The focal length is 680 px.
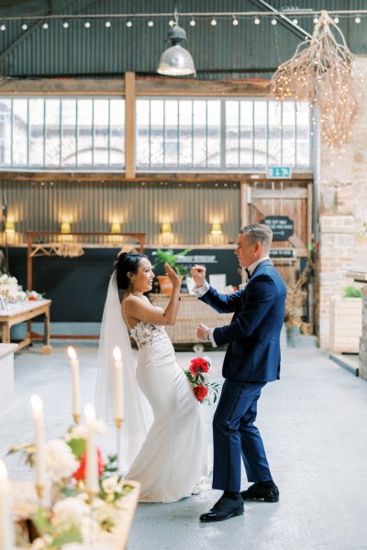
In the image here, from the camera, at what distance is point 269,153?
1268 centimetres

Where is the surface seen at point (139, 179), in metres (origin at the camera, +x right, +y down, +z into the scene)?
(-0.80, -1.75, 12.48)

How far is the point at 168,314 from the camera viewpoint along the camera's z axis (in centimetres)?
442

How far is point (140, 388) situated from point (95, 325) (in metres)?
8.10

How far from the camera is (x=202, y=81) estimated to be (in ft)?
40.8

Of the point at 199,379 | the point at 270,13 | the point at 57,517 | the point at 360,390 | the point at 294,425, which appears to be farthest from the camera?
the point at 270,13

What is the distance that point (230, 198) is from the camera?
41.6 feet

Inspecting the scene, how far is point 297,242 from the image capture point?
12.5 metres

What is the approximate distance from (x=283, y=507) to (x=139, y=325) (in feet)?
4.92

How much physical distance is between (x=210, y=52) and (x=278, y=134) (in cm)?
193

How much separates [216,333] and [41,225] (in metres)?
9.20

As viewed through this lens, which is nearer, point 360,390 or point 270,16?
point 360,390

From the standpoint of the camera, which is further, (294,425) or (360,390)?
(360,390)

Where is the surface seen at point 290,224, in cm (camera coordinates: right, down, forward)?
(195, -93, 1246)

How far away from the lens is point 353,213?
12055 mm

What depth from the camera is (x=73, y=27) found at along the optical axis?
491 inches

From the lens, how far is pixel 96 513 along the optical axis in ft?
7.47

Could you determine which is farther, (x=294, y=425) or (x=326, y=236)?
(x=326, y=236)

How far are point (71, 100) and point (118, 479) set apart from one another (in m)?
11.0

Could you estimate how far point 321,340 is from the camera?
11703 millimetres

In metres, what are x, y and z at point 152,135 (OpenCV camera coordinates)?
(-0.57, -2.59, 12.66)

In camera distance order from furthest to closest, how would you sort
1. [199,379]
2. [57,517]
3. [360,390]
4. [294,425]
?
[360,390]
[294,425]
[199,379]
[57,517]

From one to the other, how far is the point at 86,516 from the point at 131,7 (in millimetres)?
11879
